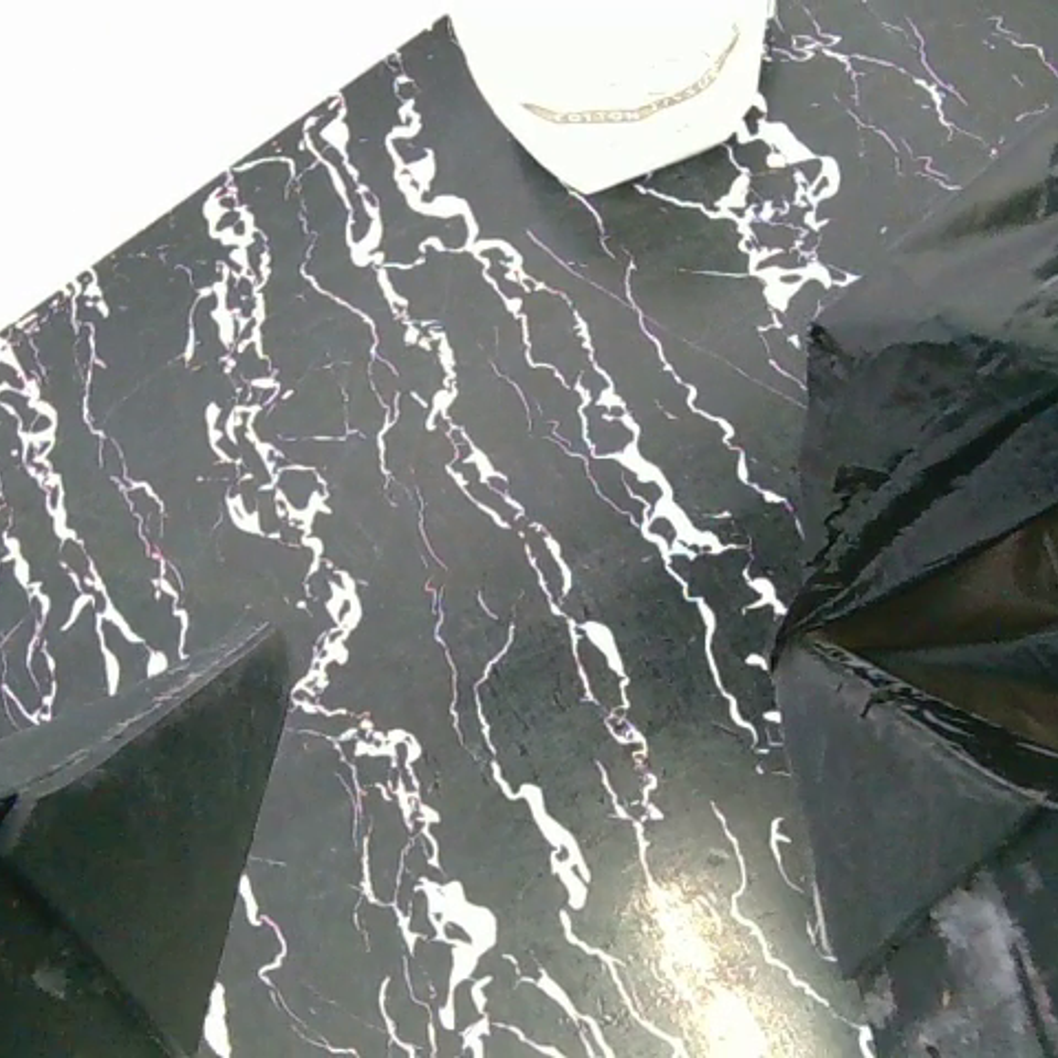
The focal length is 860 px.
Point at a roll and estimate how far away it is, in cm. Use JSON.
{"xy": [622, 67], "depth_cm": 33.1}
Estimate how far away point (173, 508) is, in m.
0.444
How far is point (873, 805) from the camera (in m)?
0.106
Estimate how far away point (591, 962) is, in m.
0.340
